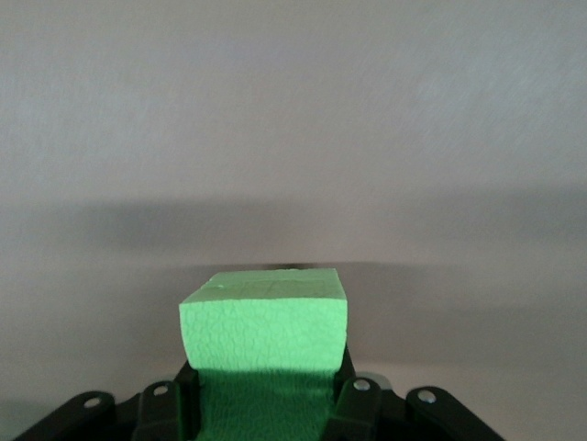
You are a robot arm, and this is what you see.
camera depth of the green block at (264, 331):
12.6 centimetres
distance camera to the point at (569, 127):
18.8 centimetres
more remote of the point at (347, 396) and the point at (190, 186):
the point at (190, 186)
lens-to-point at (187, 303) distance:
12.7 centimetres
the point at (387, 101) camera depth:
19.4 centimetres
the point at (179, 146) depth from viewpoint:
20.8 centimetres
the point at (179, 146)–the green block at (264, 331) distance:
13.0 centimetres
depth at the point at (504, 27):
18.2 centimetres
